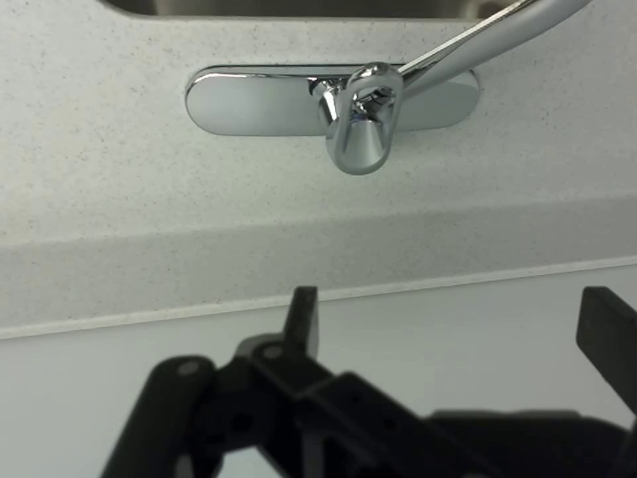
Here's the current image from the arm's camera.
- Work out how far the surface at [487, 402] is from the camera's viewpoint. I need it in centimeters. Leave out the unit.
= 38.7
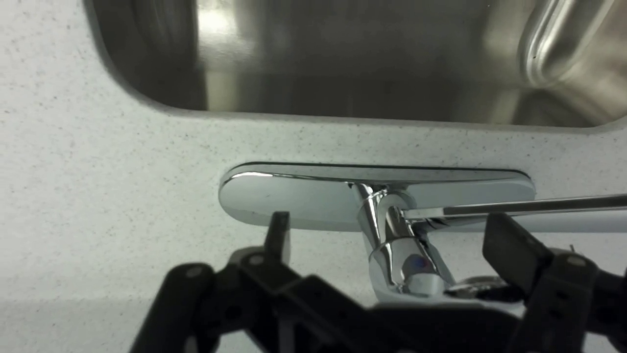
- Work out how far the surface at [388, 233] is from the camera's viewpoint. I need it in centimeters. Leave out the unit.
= 24.5
